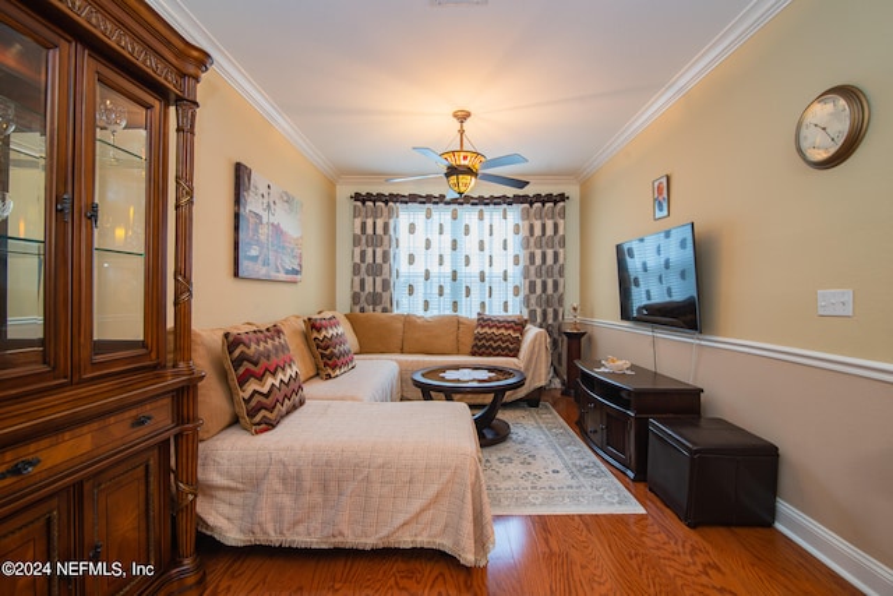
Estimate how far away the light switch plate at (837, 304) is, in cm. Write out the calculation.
Endpoints: (817, 303), (853, 303)
Real size ≈ 15.4 cm
Apparent size = 853 - 817 = 36 px
Focal length ≈ 400 px
Distance from the camera = focal length × real size / apparent size = 400 × 15.4 / 36 = 171.1 cm
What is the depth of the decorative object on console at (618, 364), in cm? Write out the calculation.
Endpoints: (599, 368), (633, 372)
Real size ≈ 25.5 cm
Apparent size = √((633 - 599)² + (372 - 368)²) = 34 px
Distance from the camera = focal length × real size / apparent size = 400 × 25.5 / 34 = 300.0 cm
